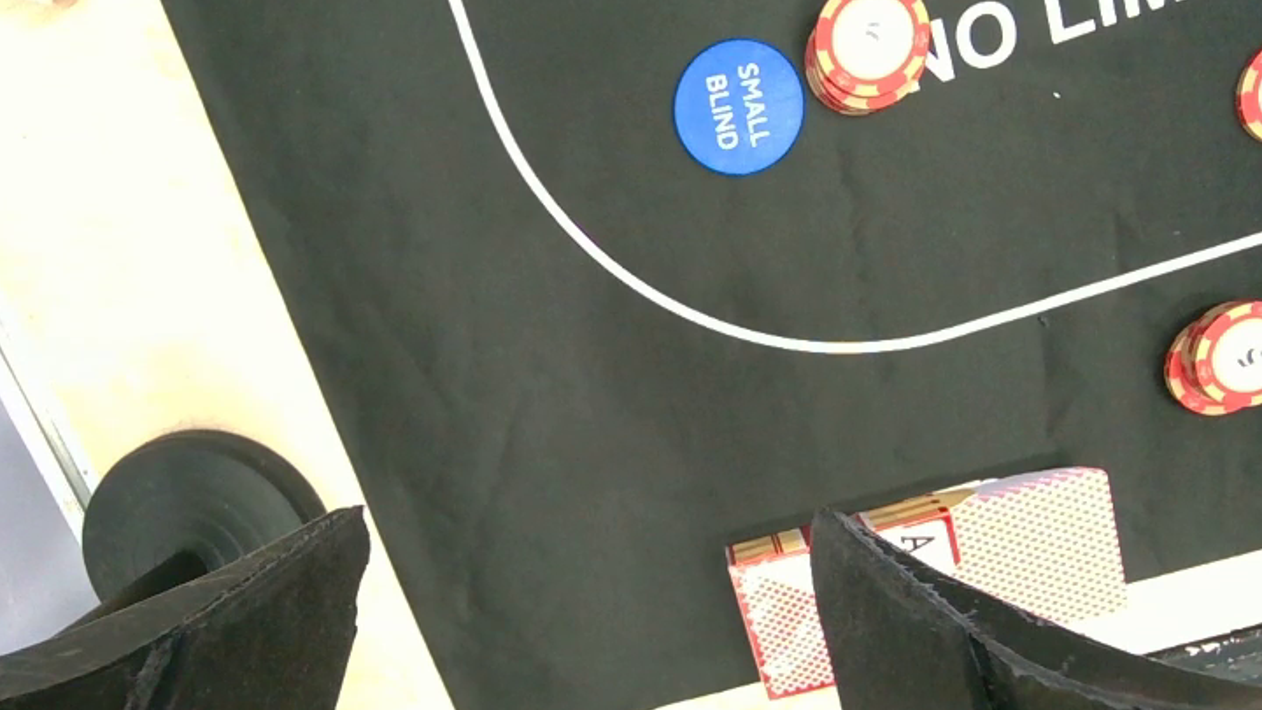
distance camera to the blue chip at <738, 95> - 28 centimetres
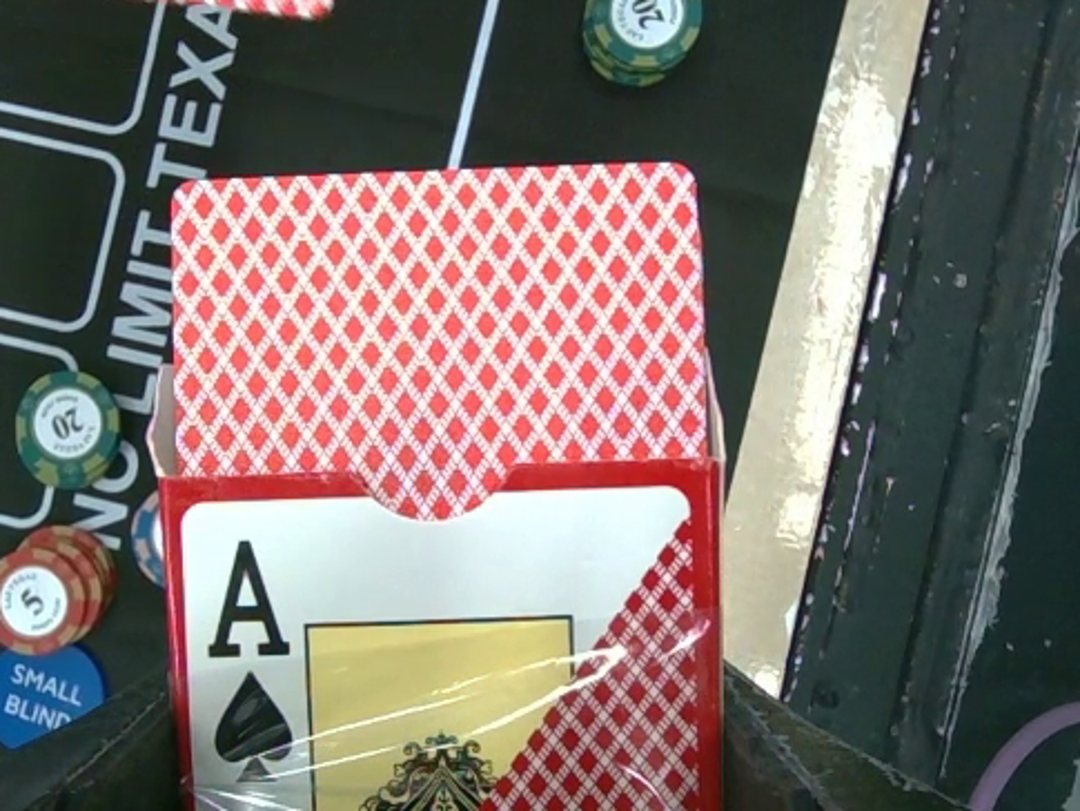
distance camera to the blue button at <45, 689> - 37 centimetres
